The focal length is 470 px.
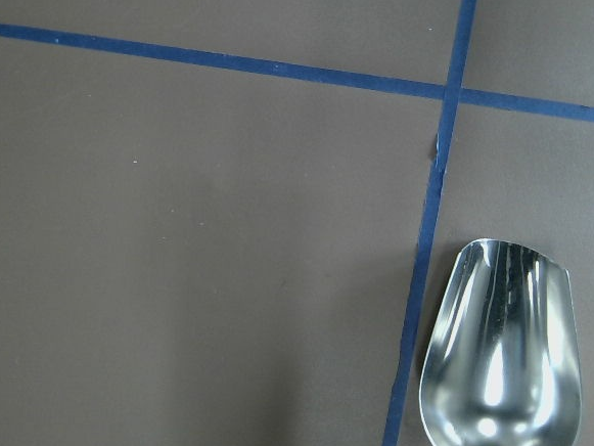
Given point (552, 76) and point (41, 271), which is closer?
point (552, 76)

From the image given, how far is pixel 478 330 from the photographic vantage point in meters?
0.311

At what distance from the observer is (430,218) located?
1.084 feet

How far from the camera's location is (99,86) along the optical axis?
0.344 m

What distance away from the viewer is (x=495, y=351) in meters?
0.309

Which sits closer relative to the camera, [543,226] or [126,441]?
[543,226]

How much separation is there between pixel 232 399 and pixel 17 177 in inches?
9.03

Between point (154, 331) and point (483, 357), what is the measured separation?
0.228m

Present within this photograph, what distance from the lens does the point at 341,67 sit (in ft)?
1.091

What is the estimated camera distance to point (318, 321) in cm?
33.7

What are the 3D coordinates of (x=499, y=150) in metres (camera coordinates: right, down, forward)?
(0.139, -0.050, 0.326)

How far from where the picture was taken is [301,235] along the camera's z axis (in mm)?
337

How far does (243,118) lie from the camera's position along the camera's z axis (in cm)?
33.8

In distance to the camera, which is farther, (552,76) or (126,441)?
(126,441)

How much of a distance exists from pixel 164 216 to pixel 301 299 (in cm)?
11.6

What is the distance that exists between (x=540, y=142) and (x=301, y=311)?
0.202 meters

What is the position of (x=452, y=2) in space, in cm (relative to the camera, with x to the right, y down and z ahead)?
(10.7, -15.2, 32.6)

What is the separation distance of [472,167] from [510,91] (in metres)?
0.057

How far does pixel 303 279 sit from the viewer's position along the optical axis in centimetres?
33.7

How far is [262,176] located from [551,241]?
20.4 cm

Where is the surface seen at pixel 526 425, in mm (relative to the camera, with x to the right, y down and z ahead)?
(146, 129, 304)
